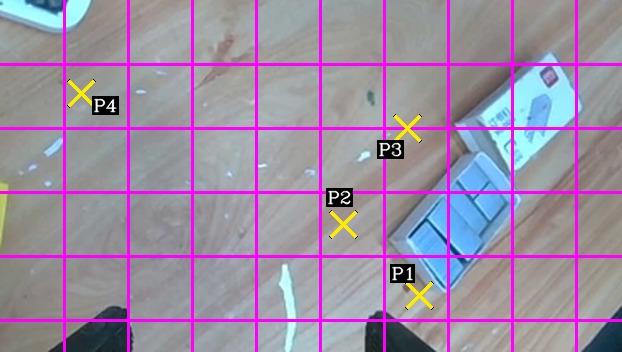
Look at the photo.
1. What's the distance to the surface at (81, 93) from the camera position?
About 10.2in from the camera.
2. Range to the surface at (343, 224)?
The surface at (343, 224) sits about 11.8in away.
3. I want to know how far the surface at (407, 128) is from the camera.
I'd estimate 12.6in.
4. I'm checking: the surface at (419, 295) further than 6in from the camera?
yep
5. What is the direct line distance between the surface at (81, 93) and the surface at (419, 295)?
The distance is about 6.3in.
